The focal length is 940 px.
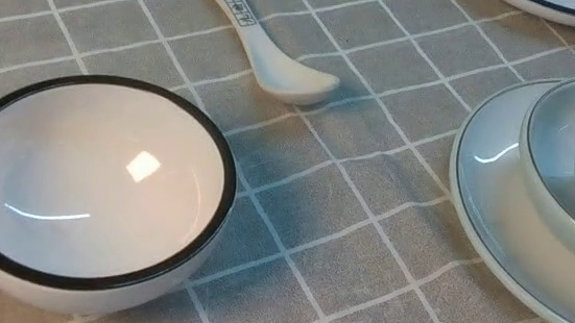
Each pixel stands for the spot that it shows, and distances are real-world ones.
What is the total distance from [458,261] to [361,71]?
136mm

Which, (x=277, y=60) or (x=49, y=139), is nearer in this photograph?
(x=49, y=139)

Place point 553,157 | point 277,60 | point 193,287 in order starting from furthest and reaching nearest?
point 277,60, point 553,157, point 193,287

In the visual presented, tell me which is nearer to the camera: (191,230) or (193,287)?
(191,230)

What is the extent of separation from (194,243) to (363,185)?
0.124 m

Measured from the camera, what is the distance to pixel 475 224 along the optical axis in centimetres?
44.6

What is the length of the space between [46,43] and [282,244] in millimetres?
174

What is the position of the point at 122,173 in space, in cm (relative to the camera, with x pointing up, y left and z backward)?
(-0.5, 7.2, -42.3)

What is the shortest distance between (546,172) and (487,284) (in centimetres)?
6.3

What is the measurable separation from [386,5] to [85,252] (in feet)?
0.883

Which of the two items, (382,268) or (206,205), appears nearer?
(206,205)

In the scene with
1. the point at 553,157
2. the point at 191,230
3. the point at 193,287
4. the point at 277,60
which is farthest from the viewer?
the point at 277,60

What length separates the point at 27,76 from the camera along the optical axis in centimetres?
48.9

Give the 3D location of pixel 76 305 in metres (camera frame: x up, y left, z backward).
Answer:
(-0.053, 0.077, -0.361)

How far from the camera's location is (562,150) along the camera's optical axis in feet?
1.531

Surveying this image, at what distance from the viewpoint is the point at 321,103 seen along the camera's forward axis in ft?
1.671

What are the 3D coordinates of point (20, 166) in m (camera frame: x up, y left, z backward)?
(-0.001, 0.112, -0.408)

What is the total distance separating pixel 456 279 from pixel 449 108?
0.120m

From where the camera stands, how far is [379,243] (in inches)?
17.72

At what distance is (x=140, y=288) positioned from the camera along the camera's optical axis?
0.360m

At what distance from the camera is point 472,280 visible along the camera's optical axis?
17.35 inches

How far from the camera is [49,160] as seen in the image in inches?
16.37

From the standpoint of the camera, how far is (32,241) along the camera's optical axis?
38.4 cm
